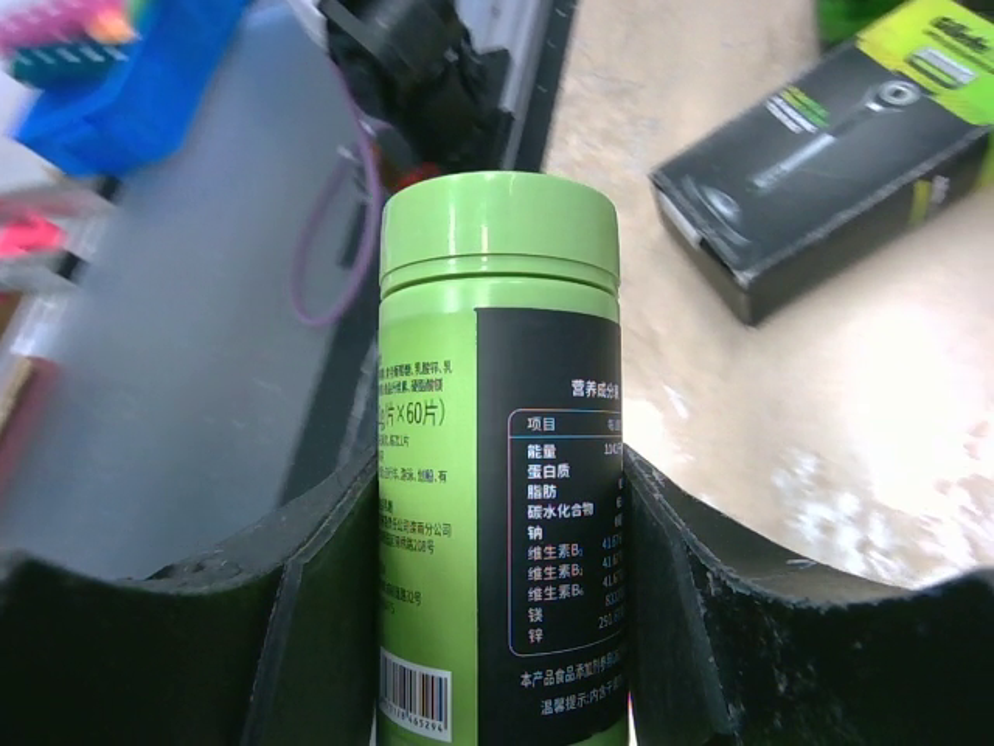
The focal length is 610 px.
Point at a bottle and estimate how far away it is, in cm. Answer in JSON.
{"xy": [505, 512], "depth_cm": 9.9}
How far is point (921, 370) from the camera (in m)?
0.308
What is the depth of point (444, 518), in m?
0.100
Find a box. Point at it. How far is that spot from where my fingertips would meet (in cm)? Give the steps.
Where the fingertips would meet: pixel (503, 456), depth: about 14.9 cm
Box: pixel (875, 140), depth: about 31.1 cm
Forward = object depth - fingertip depth = 31.1 - 14.9 = 16.2 cm
Right of the fingertips: about 19.0 cm
Down from the fingertips: about -14.2 cm
Straight-line distance = sqrt(forward^2 + right^2 + down^2) = sqrt(16.2^2 + 19.0^2 + (-14.2)^2) = 28.7 cm
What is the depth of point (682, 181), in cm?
34.9
